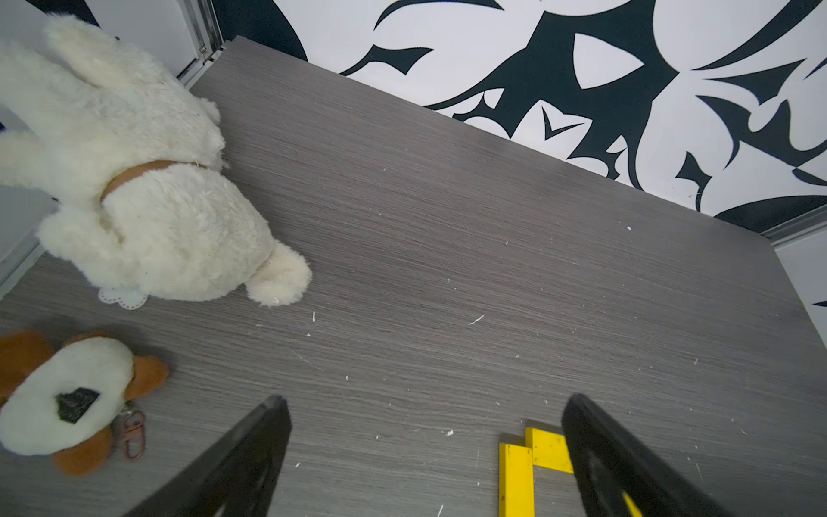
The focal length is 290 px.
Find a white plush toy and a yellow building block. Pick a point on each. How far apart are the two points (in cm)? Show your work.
White plush toy: at (153, 225), depth ~ 20.7 cm
Yellow building block: at (515, 456), depth ~ 28.1 cm
Offset across the image ~ 35.1 cm
Depth offset = 28.1 - 20.7 = 7.4 cm
Distance = sqrt(offset across the image**2 + depth offset**2) = sqrt(35.1**2 + 7.4**2) = 35.9 cm
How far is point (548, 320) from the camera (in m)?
0.38
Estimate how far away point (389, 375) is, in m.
0.30
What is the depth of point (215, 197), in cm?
24.4
